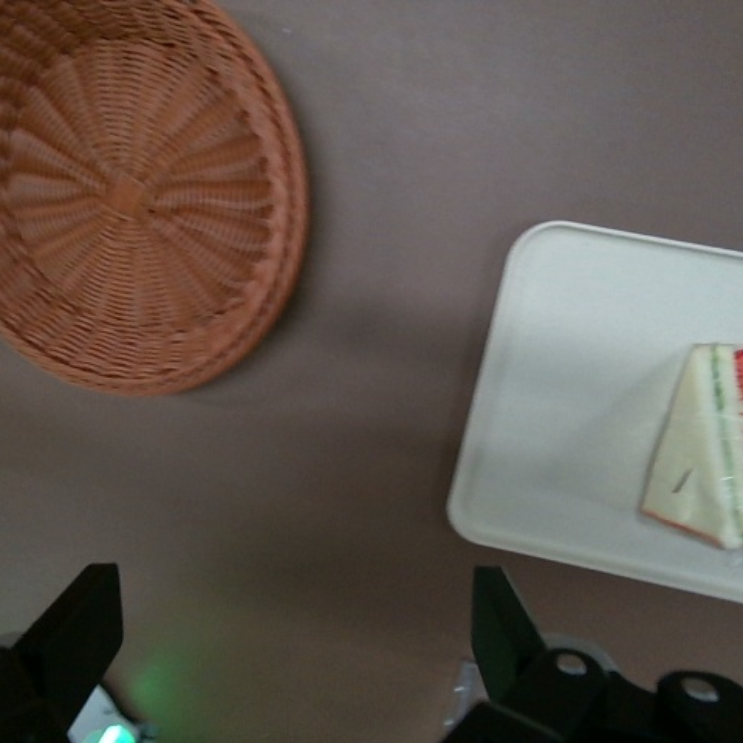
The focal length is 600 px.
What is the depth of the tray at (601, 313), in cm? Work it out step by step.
Physical span ~ 26.7 cm
Edges: (638, 578), (712, 248)
Span in the image = sqrt((712 - 638)**2 + (578 - 248)**2) = 338 px
Depth = focal length * physical span / span in the image = 600 * 26.7 / 338 = 47.4 cm
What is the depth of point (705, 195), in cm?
40.5
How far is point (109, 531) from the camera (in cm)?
57.6
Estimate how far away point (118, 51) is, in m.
0.43
